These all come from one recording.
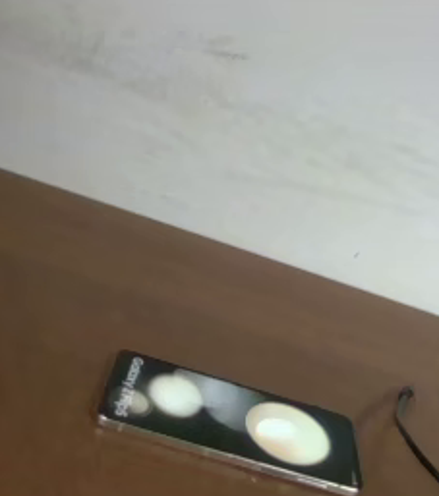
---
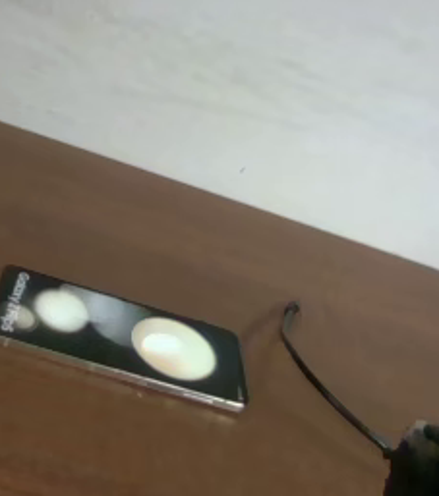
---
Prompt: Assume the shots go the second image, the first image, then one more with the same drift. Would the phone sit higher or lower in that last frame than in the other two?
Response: Lower.

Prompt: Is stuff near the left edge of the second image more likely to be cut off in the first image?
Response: No.

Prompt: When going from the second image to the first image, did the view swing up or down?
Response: Up.

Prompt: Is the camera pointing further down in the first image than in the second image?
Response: No.

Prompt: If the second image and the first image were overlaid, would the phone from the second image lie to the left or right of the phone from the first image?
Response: Left.

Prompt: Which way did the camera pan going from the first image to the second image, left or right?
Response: Right.

